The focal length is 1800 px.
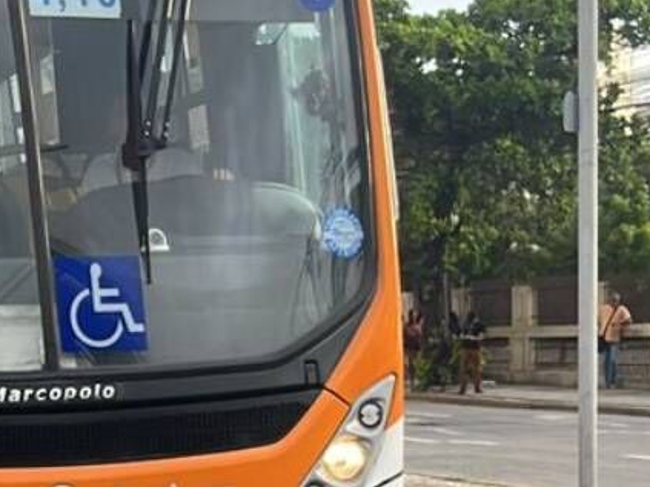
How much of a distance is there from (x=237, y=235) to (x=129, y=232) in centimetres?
36

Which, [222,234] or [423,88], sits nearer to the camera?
[222,234]

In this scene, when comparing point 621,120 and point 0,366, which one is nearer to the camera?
point 0,366

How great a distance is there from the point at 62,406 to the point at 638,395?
28.1 m

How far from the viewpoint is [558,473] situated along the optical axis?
1701cm

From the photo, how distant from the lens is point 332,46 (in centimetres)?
624

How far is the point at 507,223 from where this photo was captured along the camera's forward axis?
38.9 m

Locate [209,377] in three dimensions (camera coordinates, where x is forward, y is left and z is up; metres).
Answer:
(5.68, 0.36, -0.42)

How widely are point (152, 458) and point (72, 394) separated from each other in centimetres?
32

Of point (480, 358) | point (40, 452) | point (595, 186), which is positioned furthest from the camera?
point (480, 358)

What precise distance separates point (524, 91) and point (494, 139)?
136cm

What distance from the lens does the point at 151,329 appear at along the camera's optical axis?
5704 millimetres

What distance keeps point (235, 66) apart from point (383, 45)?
31302mm

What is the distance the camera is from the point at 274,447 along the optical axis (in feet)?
18.7

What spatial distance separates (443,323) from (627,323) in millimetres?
5337

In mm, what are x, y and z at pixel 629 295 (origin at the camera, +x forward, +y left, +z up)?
(36293, -6141, -1055)

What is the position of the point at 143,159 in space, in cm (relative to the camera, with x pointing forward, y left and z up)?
(589, 59, 28)

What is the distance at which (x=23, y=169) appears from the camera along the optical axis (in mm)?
5768

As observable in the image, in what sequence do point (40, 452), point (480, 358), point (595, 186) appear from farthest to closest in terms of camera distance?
point (480, 358), point (595, 186), point (40, 452)

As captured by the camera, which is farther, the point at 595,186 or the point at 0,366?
the point at 595,186

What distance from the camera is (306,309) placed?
232 inches

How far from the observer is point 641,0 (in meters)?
36.3

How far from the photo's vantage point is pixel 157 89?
5980 millimetres
